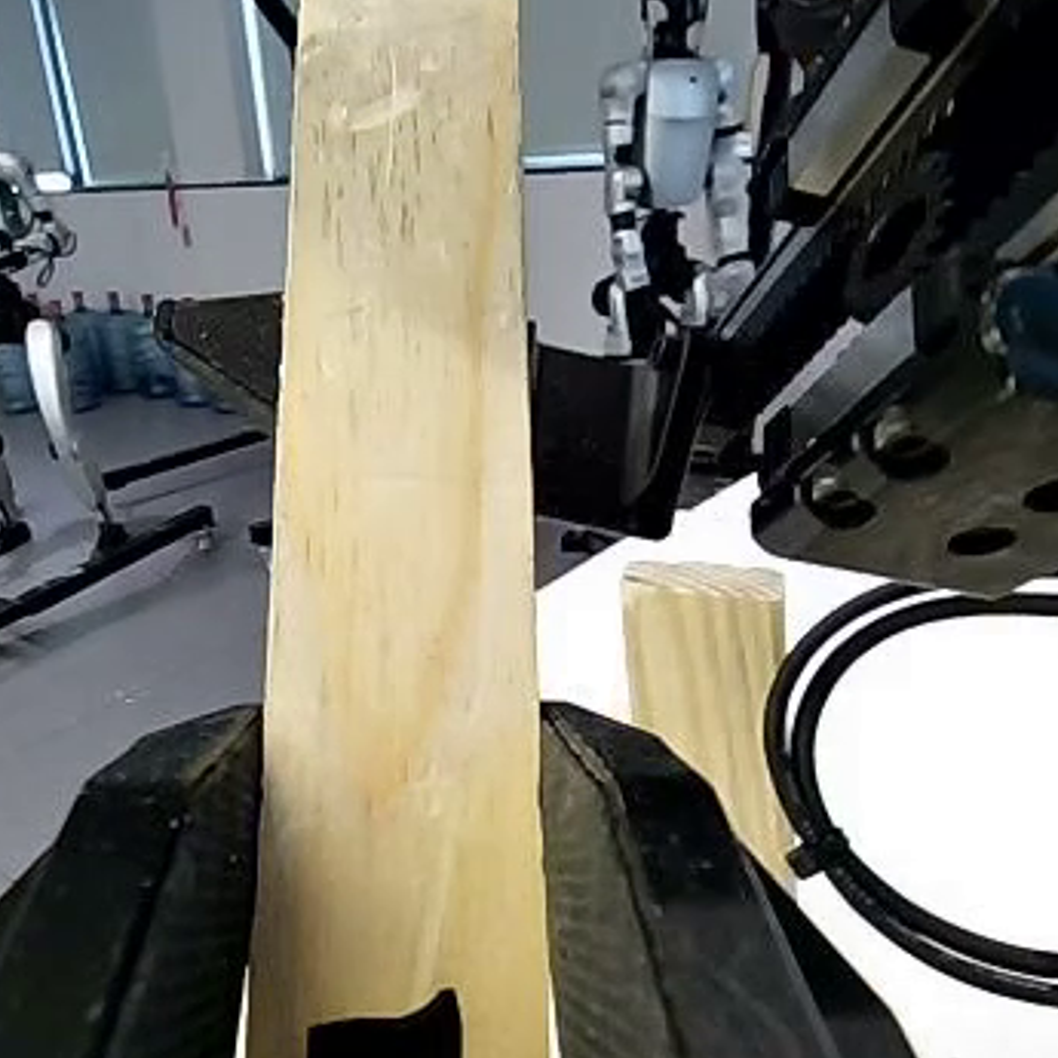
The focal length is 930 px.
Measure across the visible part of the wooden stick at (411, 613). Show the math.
Real size ≈ 2.8 cm
Edge pixels: (270, 617), (530, 611)
Apparent size = √((530 - 270)² + (617 - 611)²) = 260 px
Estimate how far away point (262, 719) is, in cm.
9.6
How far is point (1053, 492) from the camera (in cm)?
11.0
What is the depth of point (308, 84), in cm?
11.7
